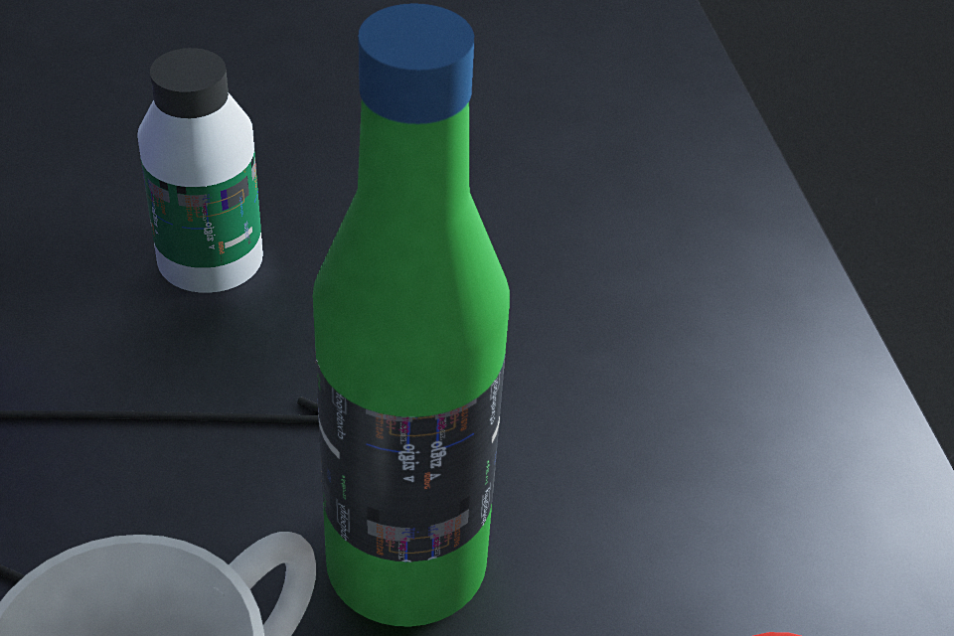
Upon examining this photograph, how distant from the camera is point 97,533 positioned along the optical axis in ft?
1.749

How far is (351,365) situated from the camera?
421 mm

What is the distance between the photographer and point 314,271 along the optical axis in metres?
0.638

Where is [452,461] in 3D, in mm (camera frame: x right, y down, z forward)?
(-8, 45, 450)

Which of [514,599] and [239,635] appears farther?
[514,599]

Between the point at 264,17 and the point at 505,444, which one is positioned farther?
the point at 264,17

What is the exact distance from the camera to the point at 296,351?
60.3 cm

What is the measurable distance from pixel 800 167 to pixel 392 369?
182.8cm

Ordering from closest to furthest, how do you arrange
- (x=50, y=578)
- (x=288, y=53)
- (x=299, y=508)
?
(x=50, y=578)
(x=299, y=508)
(x=288, y=53)

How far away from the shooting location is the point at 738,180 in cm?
69.7

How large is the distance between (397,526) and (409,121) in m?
0.155

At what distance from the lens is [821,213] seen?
207.9 cm

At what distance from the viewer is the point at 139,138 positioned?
1.920 ft

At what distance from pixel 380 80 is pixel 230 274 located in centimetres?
27.5

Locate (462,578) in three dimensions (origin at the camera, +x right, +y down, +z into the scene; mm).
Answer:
(-5, 92, 504)

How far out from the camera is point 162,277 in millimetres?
631

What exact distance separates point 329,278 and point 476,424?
0.223ft
